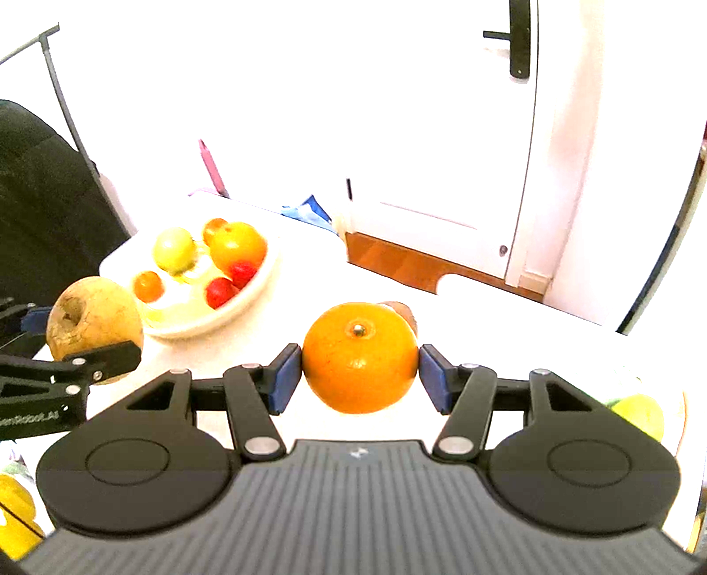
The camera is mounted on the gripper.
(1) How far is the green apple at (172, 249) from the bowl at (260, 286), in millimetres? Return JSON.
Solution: {"estimate_mm": 121}
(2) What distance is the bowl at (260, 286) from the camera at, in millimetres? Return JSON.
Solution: {"estimate_mm": 312}
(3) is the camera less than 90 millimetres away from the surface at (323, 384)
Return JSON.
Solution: {"estimate": false}
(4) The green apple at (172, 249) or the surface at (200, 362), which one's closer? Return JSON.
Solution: {"estimate": "surface at (200, 362)"}
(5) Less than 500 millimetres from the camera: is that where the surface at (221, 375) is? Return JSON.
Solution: {"estimate": true}
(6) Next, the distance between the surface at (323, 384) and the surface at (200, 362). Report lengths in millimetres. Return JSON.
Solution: {"estimate_mm": 198}
